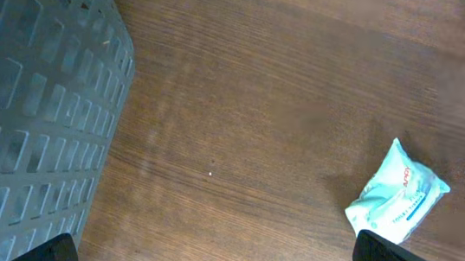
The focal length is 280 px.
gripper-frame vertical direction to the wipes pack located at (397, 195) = Down.
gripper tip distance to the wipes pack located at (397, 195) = 11.5 inches.
